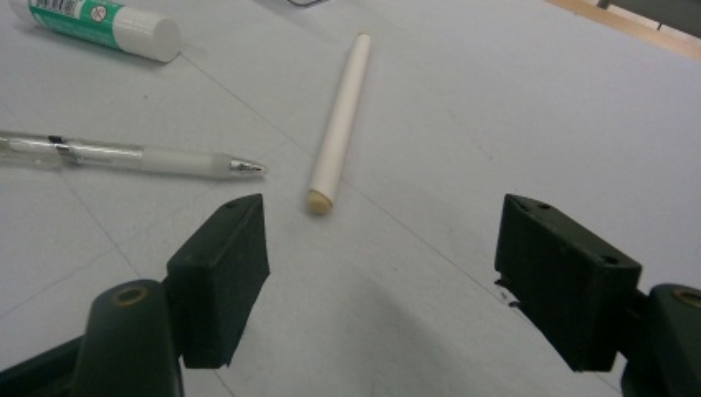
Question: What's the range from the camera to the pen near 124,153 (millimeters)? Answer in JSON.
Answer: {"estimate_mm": 160}

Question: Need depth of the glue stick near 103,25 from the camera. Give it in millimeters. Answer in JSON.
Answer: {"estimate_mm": 202}

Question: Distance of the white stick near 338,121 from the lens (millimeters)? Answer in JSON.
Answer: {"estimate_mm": 190}

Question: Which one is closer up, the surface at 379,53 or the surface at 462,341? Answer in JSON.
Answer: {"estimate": "surface at 462,341"}

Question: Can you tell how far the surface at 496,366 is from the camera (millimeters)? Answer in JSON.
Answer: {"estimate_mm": 132}

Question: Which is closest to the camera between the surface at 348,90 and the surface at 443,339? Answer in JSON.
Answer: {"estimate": "surface at 443,339"}

